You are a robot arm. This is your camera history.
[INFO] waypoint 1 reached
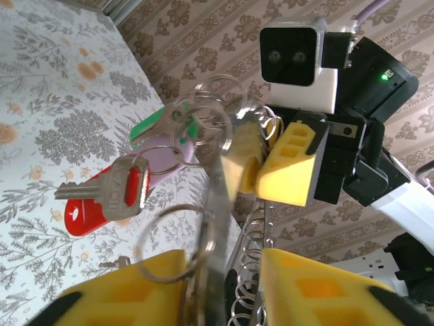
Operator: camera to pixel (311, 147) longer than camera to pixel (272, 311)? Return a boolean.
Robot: true
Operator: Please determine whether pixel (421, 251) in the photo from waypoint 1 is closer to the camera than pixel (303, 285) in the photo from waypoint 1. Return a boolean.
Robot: false
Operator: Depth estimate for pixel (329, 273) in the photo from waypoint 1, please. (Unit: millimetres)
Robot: 71 mm
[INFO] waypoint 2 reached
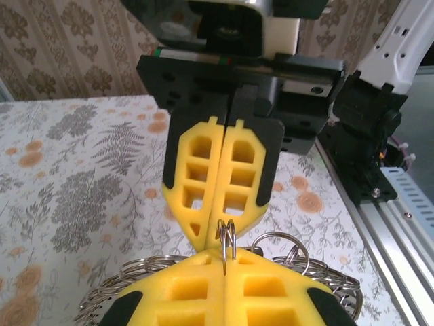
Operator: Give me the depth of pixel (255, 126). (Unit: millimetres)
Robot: 120 mm
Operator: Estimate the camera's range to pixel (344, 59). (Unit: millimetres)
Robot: 679 mm
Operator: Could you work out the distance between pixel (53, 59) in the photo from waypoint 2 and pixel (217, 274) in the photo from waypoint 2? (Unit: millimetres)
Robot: 733 mm
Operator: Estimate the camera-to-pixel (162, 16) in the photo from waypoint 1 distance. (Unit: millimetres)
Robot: 727 mm
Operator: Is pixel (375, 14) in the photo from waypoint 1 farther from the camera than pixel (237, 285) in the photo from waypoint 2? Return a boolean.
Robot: true
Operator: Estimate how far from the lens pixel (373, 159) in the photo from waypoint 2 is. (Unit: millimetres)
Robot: 443 mm
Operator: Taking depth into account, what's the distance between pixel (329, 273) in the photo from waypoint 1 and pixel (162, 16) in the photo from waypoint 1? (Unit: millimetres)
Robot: 810 mm
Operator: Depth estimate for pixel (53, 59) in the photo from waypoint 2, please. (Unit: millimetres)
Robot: 623 mm
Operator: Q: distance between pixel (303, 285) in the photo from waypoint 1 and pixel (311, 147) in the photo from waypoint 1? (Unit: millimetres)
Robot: 105 mm
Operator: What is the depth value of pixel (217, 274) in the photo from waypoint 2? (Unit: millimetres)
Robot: 71 mm
